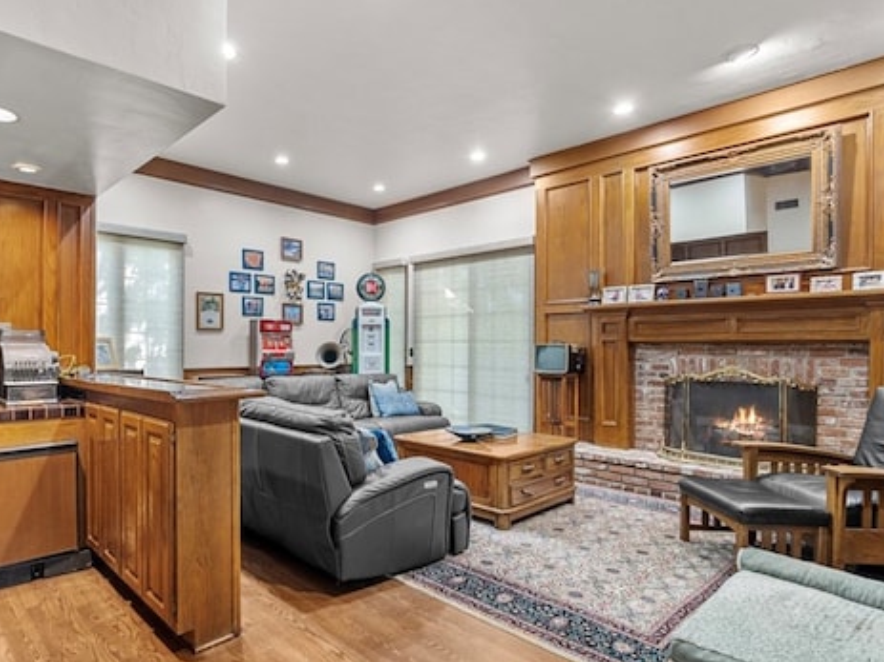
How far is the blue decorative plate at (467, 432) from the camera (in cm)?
430.1
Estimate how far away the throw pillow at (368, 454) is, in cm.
310.6
